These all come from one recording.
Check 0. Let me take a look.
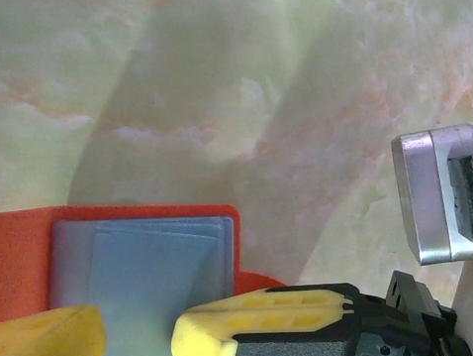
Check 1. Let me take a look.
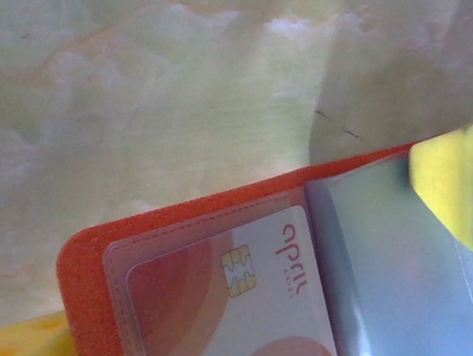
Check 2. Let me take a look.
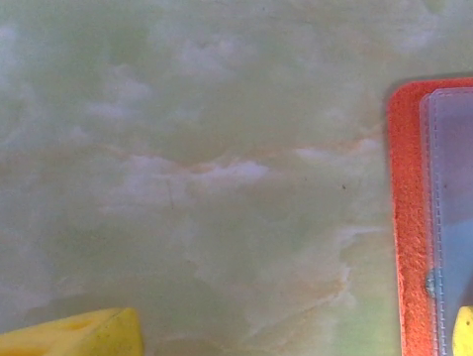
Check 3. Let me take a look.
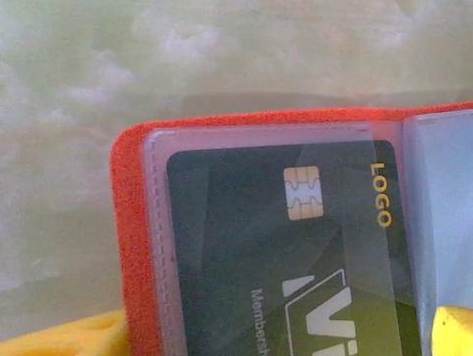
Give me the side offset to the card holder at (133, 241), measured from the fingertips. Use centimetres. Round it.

That's 3 centimeters to the left.

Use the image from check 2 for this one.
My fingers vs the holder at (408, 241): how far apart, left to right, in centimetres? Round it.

3 centimeters to the right to line up with the holder at (408, 241).

